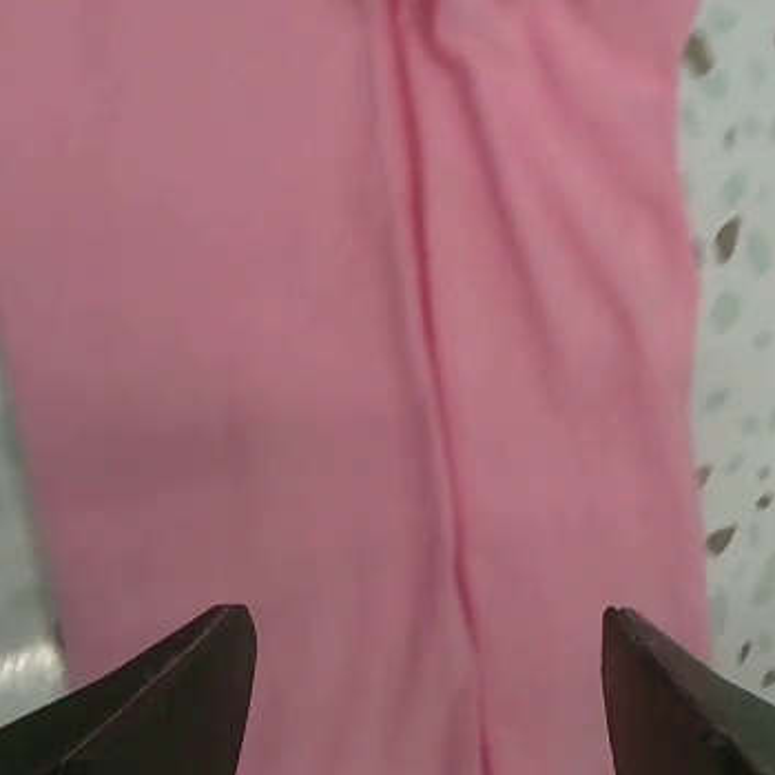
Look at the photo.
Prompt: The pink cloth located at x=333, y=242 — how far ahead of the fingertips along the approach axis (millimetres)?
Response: 131 mm

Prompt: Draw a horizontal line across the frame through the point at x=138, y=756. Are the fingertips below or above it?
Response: above

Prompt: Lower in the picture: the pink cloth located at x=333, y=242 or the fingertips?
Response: the fingertips

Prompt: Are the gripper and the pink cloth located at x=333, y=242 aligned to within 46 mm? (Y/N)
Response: Y

